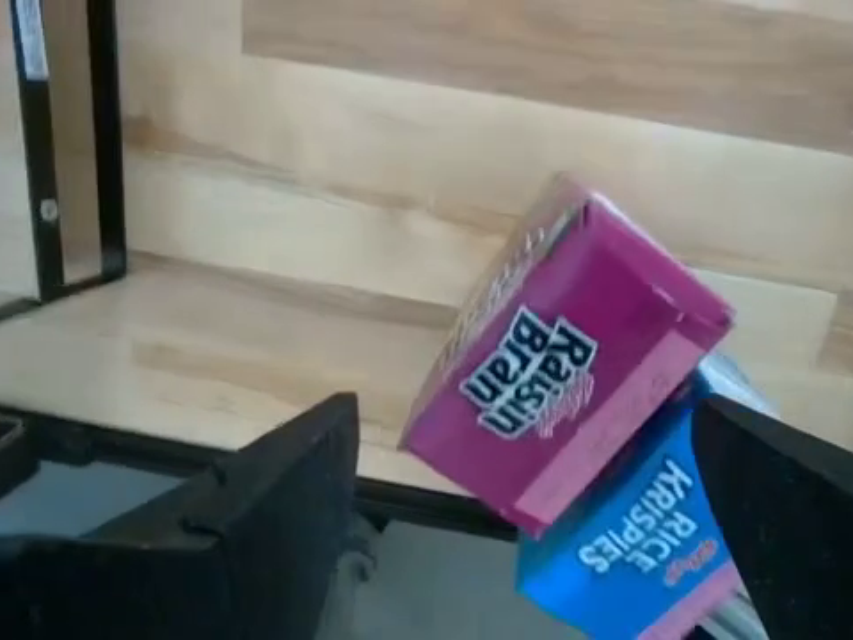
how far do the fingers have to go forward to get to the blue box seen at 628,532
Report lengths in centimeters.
1.3 cm.
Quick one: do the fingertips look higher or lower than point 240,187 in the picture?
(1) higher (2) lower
2
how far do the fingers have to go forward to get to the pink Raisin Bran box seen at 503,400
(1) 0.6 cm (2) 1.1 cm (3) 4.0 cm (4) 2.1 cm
4
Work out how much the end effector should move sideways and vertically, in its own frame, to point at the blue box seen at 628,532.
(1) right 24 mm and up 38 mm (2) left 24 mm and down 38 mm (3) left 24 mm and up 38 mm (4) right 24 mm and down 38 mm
4
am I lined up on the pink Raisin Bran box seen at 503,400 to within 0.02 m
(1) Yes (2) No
1
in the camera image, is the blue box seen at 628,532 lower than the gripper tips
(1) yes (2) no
1
